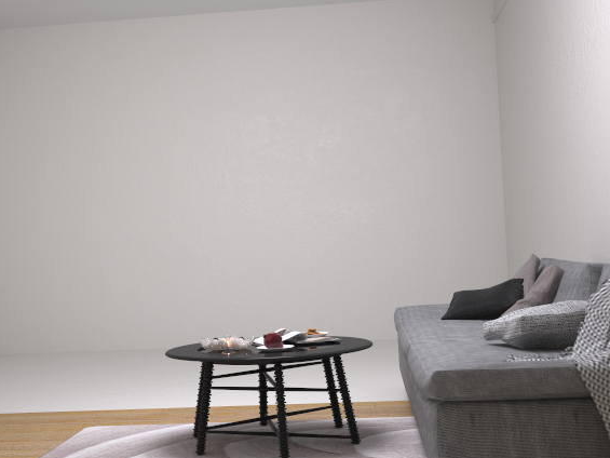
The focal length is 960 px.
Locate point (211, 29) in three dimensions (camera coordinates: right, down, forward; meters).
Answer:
(-0.91, -1.93, 9.23)

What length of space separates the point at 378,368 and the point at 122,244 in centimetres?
338

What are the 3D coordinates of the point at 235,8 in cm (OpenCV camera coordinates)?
(-66, -210, 910)

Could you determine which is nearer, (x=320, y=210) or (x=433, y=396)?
(x=433, y=396)

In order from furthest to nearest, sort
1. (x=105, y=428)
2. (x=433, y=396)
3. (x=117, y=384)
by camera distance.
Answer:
(x=117, y=384), (x=105, y=428), (x=433, y=396)

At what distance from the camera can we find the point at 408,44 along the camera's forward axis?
9.12 metres

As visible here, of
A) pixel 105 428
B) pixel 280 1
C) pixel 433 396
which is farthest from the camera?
pixel 280 1

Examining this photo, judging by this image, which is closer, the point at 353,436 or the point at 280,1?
the point at 353,436

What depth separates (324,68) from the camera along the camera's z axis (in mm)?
9160

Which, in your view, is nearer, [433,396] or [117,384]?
[433,396]

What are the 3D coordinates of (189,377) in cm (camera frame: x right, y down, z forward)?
(-84, 108, 690)

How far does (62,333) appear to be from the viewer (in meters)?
9.26

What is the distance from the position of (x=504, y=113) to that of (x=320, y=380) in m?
3.51

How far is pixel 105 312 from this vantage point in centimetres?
924

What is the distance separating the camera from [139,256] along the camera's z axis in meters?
9.22

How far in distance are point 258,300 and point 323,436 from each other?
4930 mm

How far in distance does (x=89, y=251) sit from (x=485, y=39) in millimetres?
4293

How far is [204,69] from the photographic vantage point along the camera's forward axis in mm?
9228

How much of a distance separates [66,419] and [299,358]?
1912mm

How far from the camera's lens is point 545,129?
6890mm

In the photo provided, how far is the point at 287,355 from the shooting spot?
154 inches

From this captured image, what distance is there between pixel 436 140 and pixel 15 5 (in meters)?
4.07

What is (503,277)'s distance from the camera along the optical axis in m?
9.02
